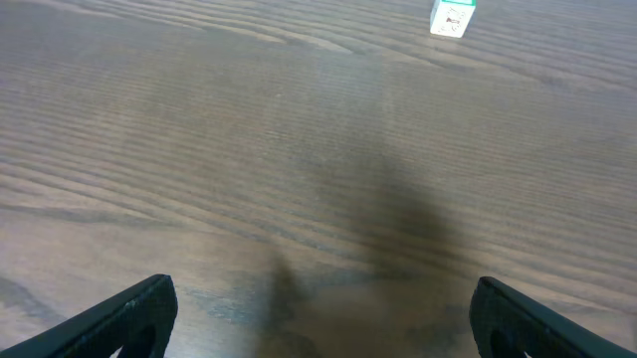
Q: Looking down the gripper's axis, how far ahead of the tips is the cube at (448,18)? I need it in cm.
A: It's 25 cm.
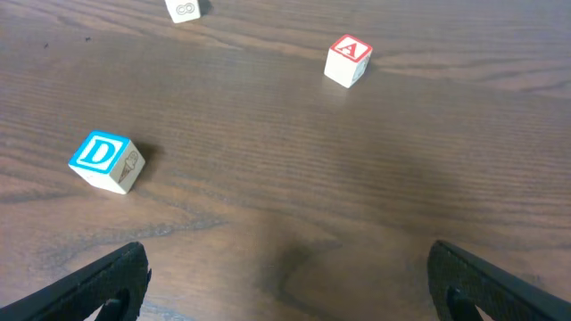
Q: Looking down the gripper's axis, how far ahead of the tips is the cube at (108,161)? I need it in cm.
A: It's 10 cm.
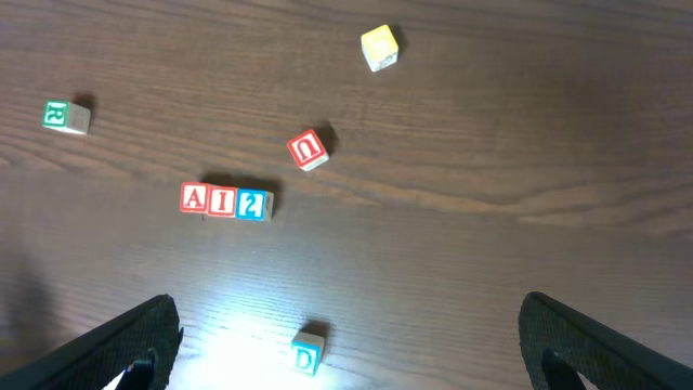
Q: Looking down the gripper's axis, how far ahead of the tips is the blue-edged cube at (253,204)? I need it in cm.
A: It's 25 cm.
